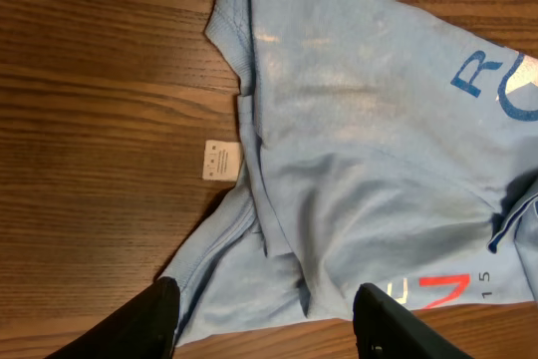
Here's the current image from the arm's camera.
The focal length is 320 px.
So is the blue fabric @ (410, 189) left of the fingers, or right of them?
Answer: Right
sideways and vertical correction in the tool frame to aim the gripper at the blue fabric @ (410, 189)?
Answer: Right 11 cm, down 4 cm
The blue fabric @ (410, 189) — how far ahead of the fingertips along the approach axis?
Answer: 15 cm
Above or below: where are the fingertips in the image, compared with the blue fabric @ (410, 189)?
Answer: Below
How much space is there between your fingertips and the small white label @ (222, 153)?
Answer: 12 cm
